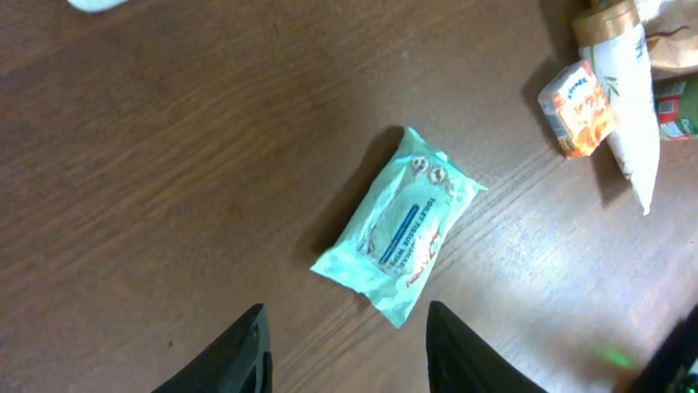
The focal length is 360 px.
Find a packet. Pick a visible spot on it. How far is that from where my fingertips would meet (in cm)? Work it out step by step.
Where the fingertips would meet: at (346, 322), depth ~ 9.5 cm
Packet: at (378, 261), depth ~ 25.2 cm
Ahead = object depth - fingertip depth = 25.2 - 9.5 = 15.7 cm
Right of the fingertips ~ 2.1 cm
Down from the fingertips ~ 1.2 cm
Straight-line distance = sqrt(ahead**2 + right**2 + down**2) = sqrt(15.7**2 + 2.1**2 + 1.2**2) = 15.9 cm
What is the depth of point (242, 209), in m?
0.235
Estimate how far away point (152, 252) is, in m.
0.215
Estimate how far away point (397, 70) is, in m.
0.275
